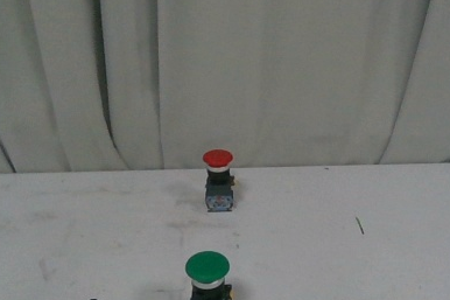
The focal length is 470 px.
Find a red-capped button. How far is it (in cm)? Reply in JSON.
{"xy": [217, 159], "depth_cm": 57.8}
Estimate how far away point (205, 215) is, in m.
0.603
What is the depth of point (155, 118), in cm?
65.0
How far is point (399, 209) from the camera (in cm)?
61.2
